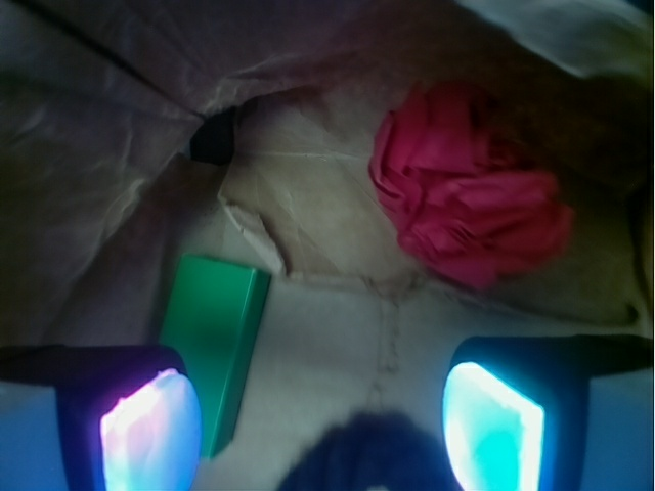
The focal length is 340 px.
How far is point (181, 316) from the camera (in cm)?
11.3
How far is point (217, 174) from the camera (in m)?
0.132
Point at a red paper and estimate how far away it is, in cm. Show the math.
Pixel: (466, 195)
Opposite edges: (394, 110), (526, 271)
Apparent span = √((526 - 394)² + (271 - 110)²) = 208 px
Real span ≈ 5.8 cm
Depth = focal length × real span / apparent span = 340 × 5.8 / 208 = 9.5 cm
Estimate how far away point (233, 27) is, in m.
0.072
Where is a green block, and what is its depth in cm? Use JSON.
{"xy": [216, 339], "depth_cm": 11.0}
